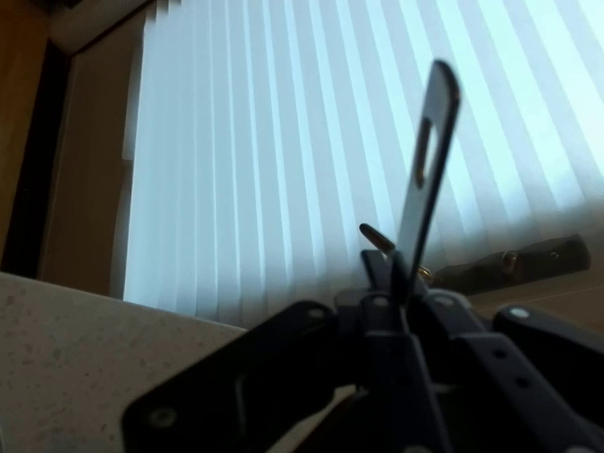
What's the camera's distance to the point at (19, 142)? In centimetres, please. 114.5 cm or so.
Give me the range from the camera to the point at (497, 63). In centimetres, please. It's roughly 61.9 cm from the lens.
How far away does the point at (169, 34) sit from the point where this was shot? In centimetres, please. I'd say 110.0 cm.
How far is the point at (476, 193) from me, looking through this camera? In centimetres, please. Roughly 57.2 cm.
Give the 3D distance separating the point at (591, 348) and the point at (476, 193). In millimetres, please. Somewhere around 496 mm.
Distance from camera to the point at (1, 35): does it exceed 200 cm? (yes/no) No.
